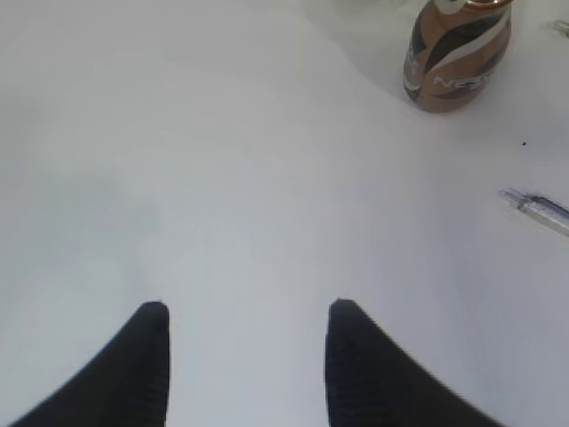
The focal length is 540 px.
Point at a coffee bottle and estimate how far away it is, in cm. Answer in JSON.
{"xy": [463, 42], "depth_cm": 30.9}
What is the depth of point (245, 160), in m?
0.429
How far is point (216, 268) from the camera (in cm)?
41.7
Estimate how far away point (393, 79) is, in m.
0.418
